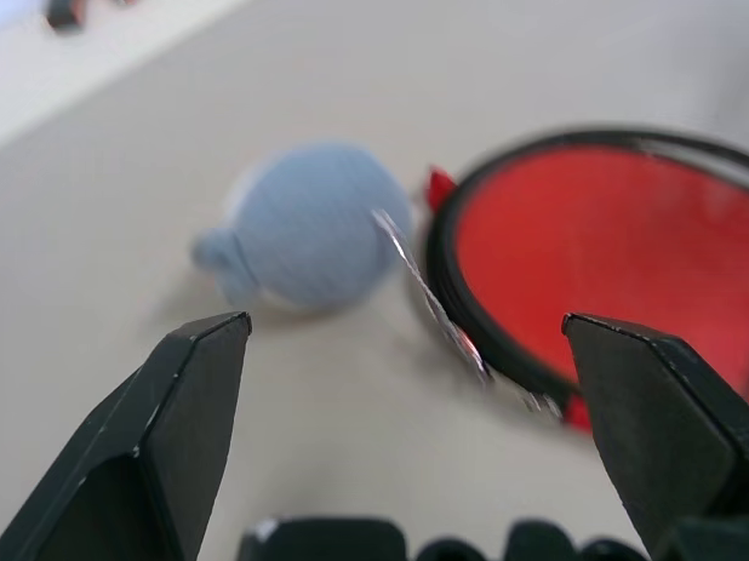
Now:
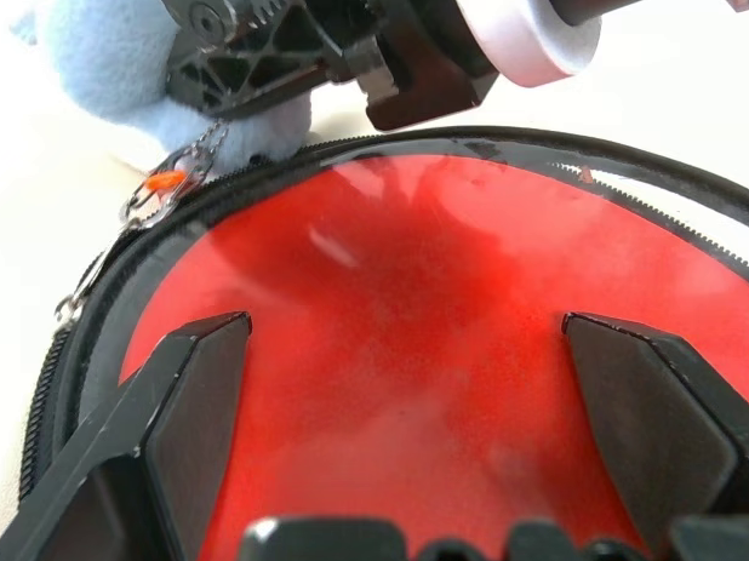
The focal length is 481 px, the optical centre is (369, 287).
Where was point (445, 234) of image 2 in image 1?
[618, 170]
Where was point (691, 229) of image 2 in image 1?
[748, 156]
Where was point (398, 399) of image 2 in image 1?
[621, 242]
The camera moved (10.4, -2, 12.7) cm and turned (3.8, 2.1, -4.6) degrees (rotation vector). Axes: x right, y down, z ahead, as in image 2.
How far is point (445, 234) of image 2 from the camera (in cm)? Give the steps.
Same point in image 1: (618, 170)
Lens distortion: small
Corrected for the turn = (618, 170) rotated by (-3.8, -2.1, 4.6) degrees = (600, 224)
Parallax in x = 600 − 445 = 155 px
Pixels from centre = 600 − 369 = 231 px
Depth = (focal length × move right − pixels from centre × move ahead) / parallax = (481 × 10.4 − 231 × 12.7) / 155 = (5002.4 − 2933.7) / 155 = 2068.7 / 155 = 13.3 cm
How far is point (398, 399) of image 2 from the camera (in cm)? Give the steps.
Same point in image 1: (621, 242)
Lens distortion: small
Corrected for the turn = (621, 242) rotated by (-3.8, -2.1, 4.6) degrees = (600, 294)
Parallax in x = 600 − 398 = 202 px
Pixels from centre = 600 − 369 = 231 px
Depth = (focal length × move right − pixels from centre × move ahead) / parallax = (481 × 10.4 − 231 × 12.7) / 202 = (5002.4 − 2933.7) / 202 = 2068.7 / 202 = 10.2 cm
